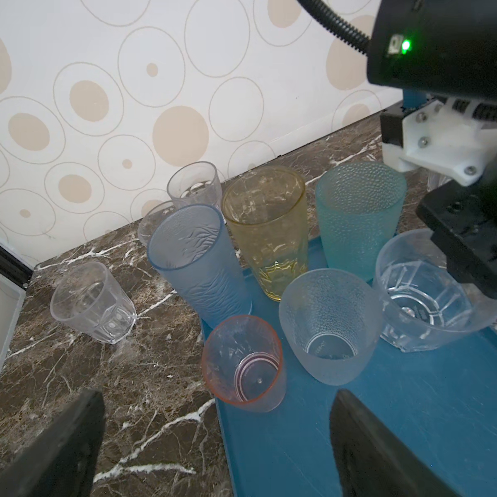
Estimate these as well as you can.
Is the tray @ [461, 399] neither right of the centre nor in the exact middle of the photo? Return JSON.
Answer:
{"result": "no"}
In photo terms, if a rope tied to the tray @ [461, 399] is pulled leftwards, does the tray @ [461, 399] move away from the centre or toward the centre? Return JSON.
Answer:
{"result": "toward the centre"}
